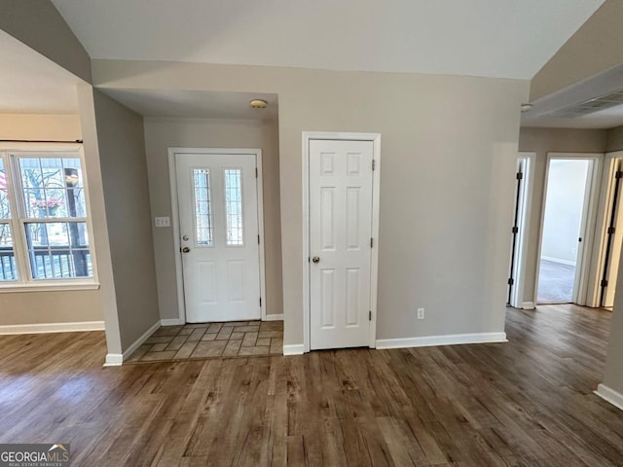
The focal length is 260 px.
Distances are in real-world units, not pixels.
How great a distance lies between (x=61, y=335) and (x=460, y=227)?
4507mm

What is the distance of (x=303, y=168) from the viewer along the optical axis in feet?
7.75

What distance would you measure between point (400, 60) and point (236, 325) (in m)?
3.27

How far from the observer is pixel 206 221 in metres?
3.14

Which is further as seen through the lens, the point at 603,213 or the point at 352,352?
the point at 603,213

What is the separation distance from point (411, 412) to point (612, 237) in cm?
403

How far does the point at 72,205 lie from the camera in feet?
9.66

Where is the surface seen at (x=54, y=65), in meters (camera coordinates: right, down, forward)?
(-1.82, -1.18, 1.84)

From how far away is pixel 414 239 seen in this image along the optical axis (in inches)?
101

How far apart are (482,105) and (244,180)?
2572mm

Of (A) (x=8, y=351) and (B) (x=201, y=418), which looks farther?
(A) (x=8, y=351)

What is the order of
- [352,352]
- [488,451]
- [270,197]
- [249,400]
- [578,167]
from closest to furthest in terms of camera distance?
[488,451] → [249,400] → [352,352] → [270,197] → [578,167]

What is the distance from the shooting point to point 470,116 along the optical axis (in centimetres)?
247

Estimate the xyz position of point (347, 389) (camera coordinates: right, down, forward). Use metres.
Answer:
(0.28, 1.25, 2.08)

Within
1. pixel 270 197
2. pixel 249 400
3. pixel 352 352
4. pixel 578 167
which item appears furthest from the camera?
pixel 578 167

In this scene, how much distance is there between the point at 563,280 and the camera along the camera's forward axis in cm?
509

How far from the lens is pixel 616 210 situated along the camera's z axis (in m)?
3.55

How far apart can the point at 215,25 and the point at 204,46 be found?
7.6 inches

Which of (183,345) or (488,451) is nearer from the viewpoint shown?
(488,451)

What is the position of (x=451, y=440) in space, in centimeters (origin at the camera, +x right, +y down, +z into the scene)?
(87, 129, 163)

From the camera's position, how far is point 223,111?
272 centimetres

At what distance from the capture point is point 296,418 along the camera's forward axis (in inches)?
70.7

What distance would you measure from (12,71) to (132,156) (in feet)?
3.09
